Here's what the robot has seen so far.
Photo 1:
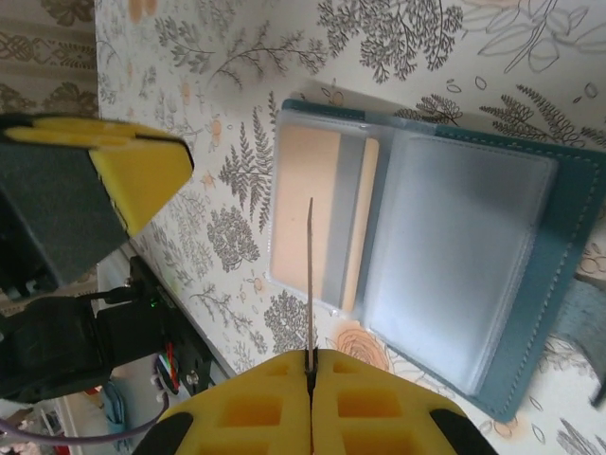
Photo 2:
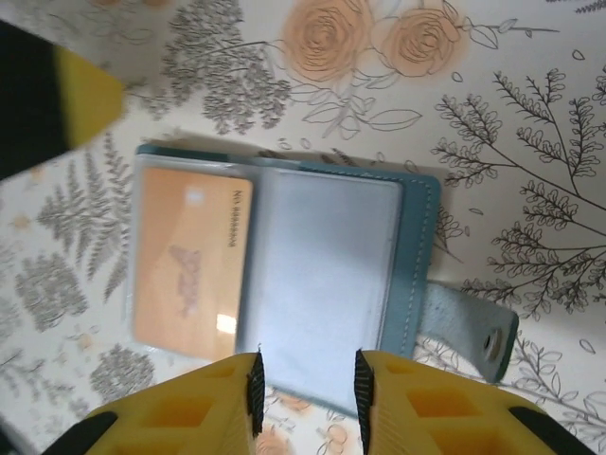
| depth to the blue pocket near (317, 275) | 0.165 m |
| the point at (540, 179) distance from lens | 0.129 m |
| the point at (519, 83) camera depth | 0.130 m |
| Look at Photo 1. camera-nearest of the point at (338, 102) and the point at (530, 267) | the point at (530, 267) |
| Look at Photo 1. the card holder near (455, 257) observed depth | 0.143 m |
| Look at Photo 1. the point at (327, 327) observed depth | 0.221 m |
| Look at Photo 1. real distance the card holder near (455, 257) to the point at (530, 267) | 0.026 m |
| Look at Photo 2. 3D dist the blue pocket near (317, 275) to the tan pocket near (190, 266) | 0.059 m |
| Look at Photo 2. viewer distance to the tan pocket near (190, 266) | 0.172 m |
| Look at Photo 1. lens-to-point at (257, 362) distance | 0.291 m |
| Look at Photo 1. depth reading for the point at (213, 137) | 0.287 m |
